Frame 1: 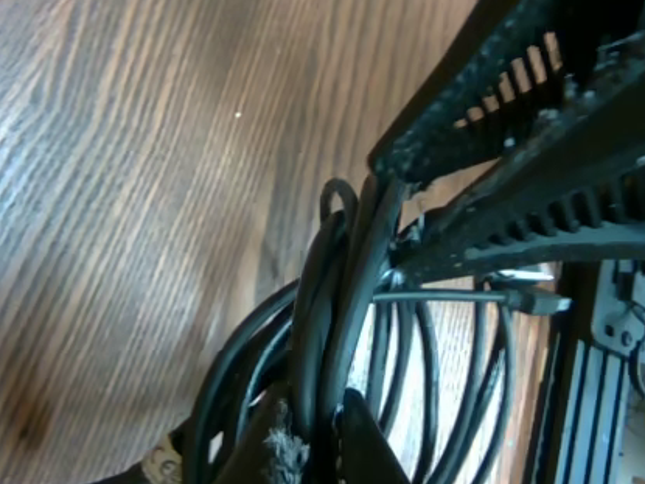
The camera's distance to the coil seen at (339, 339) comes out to 8.9 cm.
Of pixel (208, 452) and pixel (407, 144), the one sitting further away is pixel (407, 144).
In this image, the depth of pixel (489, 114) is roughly 13.6 cm.
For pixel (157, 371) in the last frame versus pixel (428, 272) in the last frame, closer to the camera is pixel (428, 272) in the last frame.
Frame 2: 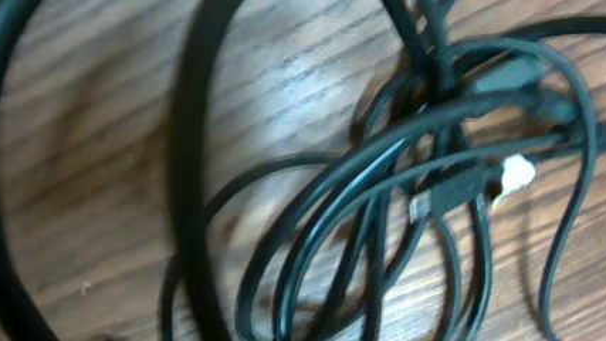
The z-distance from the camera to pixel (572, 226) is 16.9 cm.
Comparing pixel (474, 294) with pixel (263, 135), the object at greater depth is pixel (474, 294).
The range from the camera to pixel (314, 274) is 15.0 cm.
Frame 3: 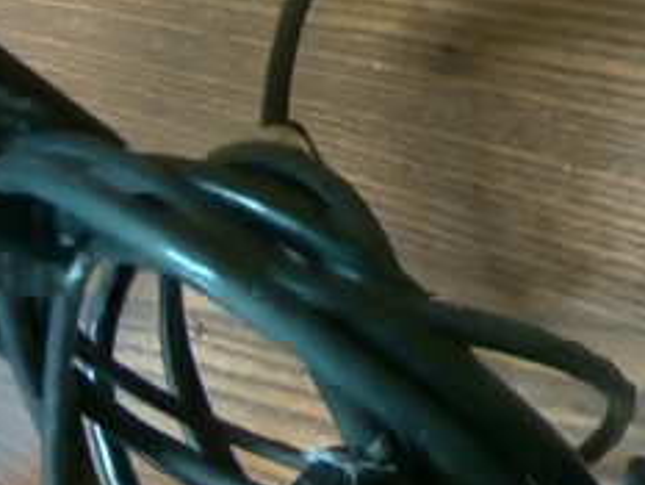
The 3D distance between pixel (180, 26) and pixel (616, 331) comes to 17.1 cm.
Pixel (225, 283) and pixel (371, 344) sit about 1.5 cm from each other.
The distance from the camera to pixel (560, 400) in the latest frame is 19.2 cm.
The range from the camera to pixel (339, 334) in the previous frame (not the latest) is 15.5 cm.
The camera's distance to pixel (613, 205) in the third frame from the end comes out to 11.4 cm.
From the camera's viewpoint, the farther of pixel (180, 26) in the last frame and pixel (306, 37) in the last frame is pixel (180, 26) in the last frame.
